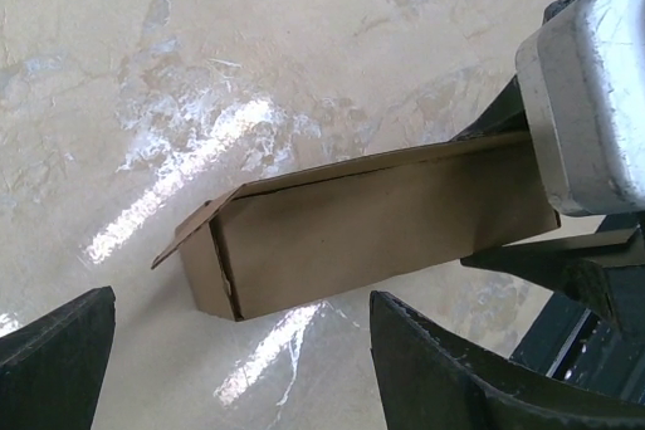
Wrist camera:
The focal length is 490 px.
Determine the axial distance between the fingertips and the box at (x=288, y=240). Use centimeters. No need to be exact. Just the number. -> 5
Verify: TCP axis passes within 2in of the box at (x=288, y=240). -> Yes
